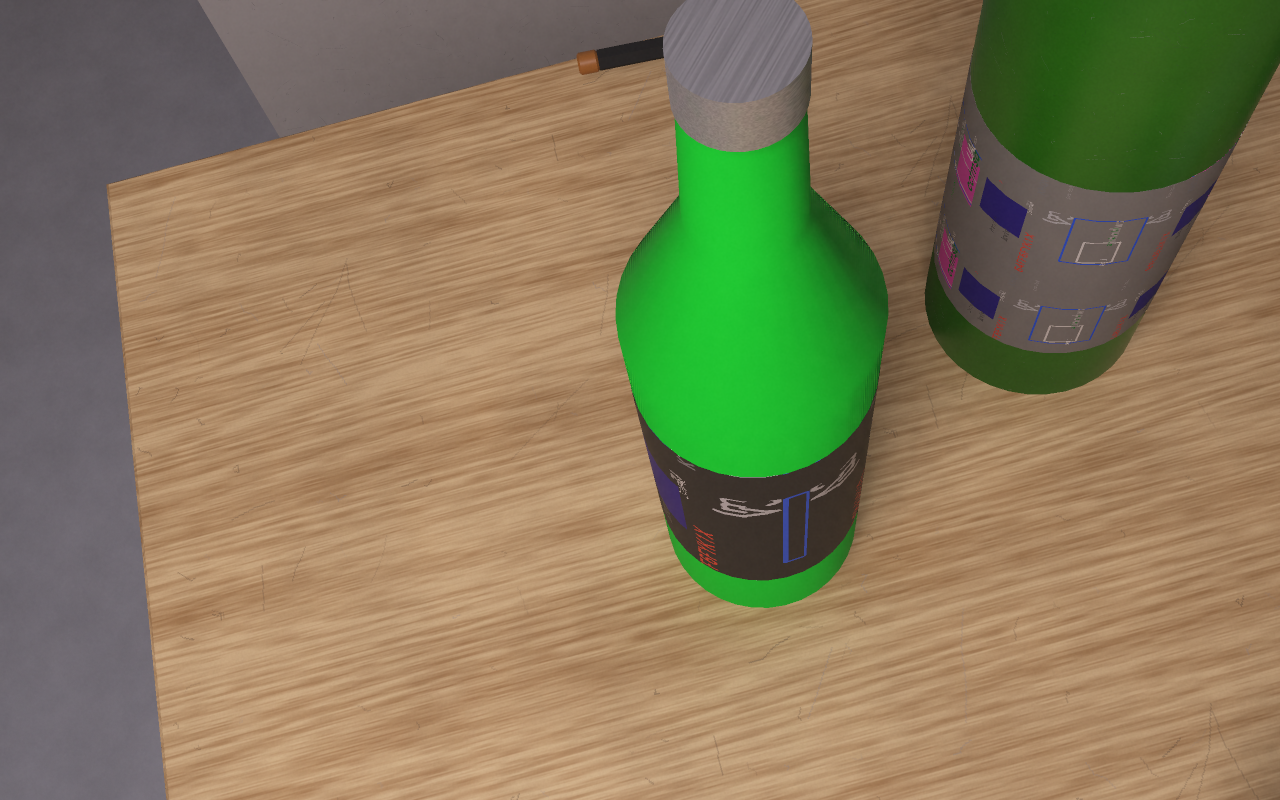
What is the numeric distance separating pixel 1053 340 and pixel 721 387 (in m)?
0.208

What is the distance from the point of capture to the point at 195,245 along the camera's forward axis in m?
0.623

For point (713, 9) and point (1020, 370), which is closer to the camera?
point (713, 9)

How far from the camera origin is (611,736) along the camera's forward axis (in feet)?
1.687

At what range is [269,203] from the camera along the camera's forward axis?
0.628 m

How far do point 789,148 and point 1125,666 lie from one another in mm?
309

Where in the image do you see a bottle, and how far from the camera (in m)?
(751, 318), 0.332 m

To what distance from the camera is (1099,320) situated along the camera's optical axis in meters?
0.492

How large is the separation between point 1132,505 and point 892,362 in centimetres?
11.1

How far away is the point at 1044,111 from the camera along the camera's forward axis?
1.285 feet

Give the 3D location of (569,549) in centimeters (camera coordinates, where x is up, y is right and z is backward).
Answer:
(-6.1, -2.9, -54.6)

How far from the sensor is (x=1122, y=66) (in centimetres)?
35.9

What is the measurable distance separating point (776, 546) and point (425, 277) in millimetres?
232

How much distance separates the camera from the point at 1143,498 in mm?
531

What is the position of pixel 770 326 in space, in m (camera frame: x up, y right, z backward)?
(0.018, 0.033, -0.334)

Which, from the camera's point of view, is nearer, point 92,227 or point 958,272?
point 958,272

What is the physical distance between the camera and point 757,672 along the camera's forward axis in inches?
20.41

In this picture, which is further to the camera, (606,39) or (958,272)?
(606,39)
